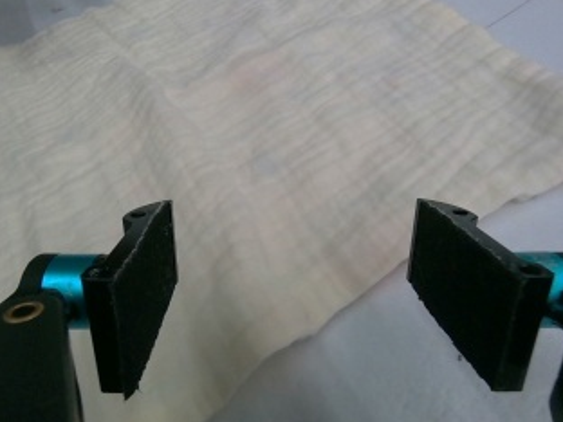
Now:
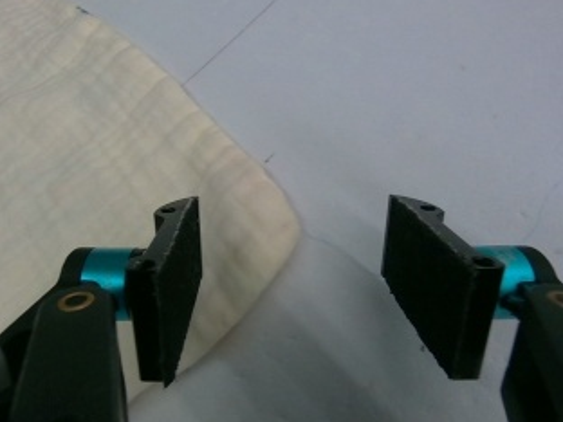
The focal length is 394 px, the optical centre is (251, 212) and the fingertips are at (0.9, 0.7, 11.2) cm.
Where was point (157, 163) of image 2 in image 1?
[476, 75]
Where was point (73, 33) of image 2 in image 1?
out of view
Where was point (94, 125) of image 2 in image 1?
[410, 47]
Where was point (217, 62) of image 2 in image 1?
[514, 18]
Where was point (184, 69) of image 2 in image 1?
[485, 20]
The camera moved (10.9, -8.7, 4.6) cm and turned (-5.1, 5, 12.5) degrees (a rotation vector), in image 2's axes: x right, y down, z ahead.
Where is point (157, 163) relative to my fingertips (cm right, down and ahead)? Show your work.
In image 1: (476, 75)
Lens distortion: small
Corrected for the turn = (476, 75) rotated by (5.1, -5, -12.5) degrees = (403, -1)
Disparity in x = 403 - 157 = 246 px
Pixels from centre = 403 - 251 = 152 px
Depth = (focal length * move right - pixels from centre * move ahead) / disparity = (394 * 10.9 - 152 * 4.6) / 246 = (4294.6 - 699.2) / 246 = 3595.4 / 246 = 14.6 cm
Right of the camera = (x - centre x) * depth / focal length = (157 - 251) * 14.6 / 394 = -3.5 cm
Down from the camera = (y - centre y) * depth / focal length = (163 - 212) * 14.6 / 394 = -1.8 cm
Offset = (right, down, depth) - fingertips = (-3.5, -1.8, 14.6) - (0.9, 0.7, 11.2) = (-4.4, -2.5, 3.4) cm
Between the fingers? no
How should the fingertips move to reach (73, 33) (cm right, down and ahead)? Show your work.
In image 1: out of view, so can't triangulate
Depth by eye ~ 19.5 cm
Right of the camera ~ -8.9 cm
Down from the camera ~ -9.0 cm
Offset = (right, down, depth) - fingertips = (-8.9, -9.0, 19.5) - (0.9, 0.7, 11.2) = (-9.8, -9.7, 8.3) cm
Between the fingers? no
